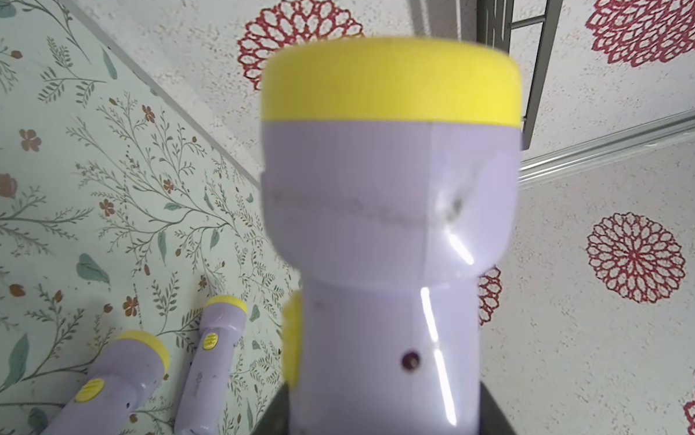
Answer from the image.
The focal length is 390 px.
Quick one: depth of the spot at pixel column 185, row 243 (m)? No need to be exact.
0.43 m
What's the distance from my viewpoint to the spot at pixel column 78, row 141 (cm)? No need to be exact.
33 cm
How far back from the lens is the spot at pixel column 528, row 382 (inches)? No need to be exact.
28 in
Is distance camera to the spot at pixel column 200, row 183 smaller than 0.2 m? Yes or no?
No
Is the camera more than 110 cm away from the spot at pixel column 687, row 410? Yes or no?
No
